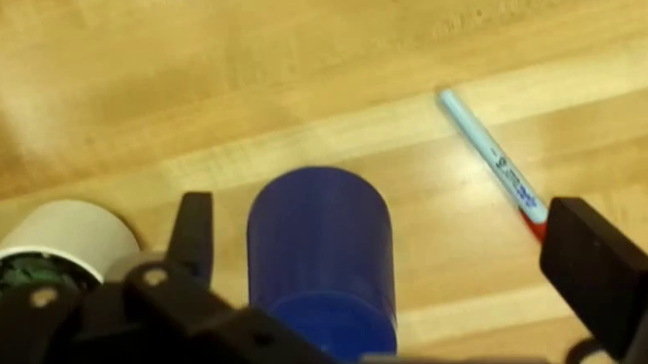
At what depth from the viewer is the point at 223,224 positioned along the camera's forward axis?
1.145 ft

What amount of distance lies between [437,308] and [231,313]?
0.975ft

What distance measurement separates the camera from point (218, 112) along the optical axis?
31.9cm

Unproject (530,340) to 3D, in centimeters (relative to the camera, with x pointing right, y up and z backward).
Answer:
(12.4, -9.6, -38.8)

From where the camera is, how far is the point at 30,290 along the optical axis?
101mm

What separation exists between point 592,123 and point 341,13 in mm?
143

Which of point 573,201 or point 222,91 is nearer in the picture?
point 573,201

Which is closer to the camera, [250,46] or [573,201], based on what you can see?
[573,201]

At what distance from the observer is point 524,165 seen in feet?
1.10

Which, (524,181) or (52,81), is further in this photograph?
(524,181)

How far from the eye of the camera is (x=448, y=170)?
33.7 centimetres

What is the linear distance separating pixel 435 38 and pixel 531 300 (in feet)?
0.56

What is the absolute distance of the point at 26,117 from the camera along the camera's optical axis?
0.32 meters

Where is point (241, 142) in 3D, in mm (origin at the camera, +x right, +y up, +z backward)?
(-45, 21, -327)

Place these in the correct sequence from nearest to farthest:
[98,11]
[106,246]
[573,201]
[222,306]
1. [222,306]
2. [573,201]
3. [98,11]
4. [106,246]

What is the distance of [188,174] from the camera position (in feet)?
1.10

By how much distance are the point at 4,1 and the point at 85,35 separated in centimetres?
4.3

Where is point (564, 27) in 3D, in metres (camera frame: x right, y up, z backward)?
(0.117, 0.076, -0.306)

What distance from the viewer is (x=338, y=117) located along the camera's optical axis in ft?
1.05

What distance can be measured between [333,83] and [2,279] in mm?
207

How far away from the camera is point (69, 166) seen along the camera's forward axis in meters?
0.33

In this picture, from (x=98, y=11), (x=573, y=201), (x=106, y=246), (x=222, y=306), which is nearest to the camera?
(x=222, y=306)

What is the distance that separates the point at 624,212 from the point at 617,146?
1.61 inches
